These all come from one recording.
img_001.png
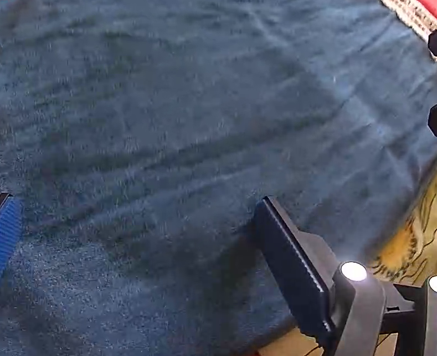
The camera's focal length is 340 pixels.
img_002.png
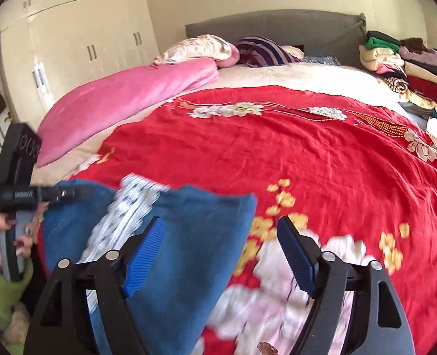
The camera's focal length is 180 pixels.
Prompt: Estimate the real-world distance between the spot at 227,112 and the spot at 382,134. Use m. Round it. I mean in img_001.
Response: 0.09 m.

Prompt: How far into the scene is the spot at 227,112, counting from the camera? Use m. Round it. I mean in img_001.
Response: 0.14 m.

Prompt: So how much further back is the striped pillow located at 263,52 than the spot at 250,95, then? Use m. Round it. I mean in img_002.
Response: 0.64 m.

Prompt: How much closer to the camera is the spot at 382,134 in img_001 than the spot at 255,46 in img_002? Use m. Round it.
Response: 1.06 m.

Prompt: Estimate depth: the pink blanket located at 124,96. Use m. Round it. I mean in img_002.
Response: 0.67 m.

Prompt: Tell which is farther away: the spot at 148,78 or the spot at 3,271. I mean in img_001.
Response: The spot at 148,78.

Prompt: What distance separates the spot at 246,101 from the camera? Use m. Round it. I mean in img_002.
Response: 0.51 m.

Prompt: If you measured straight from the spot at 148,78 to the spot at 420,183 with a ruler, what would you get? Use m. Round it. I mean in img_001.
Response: 0.15 m.

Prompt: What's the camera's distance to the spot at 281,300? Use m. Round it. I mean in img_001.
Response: 0.12 m.

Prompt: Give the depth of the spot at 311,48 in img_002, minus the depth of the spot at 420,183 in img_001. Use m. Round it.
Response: 1.15 m.

